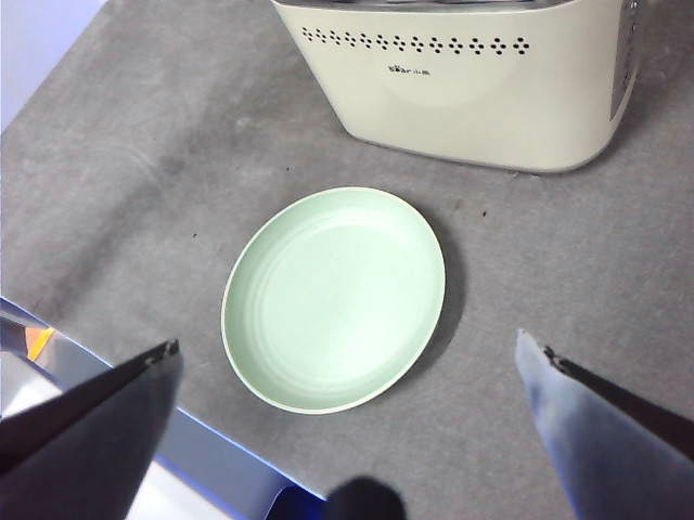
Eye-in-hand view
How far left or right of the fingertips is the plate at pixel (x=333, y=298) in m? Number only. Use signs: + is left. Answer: 0.018
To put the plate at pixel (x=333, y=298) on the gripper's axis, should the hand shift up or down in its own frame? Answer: down
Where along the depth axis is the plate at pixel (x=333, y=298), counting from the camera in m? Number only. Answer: 0.416
